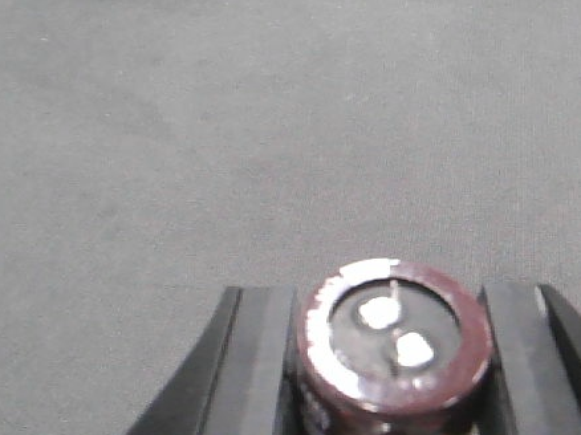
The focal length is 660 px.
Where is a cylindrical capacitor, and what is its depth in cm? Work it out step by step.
Pixel: (394, 342)
Endpoints: (299, 377), (483, 377)
Span in the image = 483 - 299 = 184 px
Actual span ~ 2.5 cm
Depth = focal length * actual span / span in the image = 660 * 2.5 / 184 = 9.0 cm
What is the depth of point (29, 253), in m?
0.53
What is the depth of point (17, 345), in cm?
46.9
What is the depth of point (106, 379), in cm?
44.7
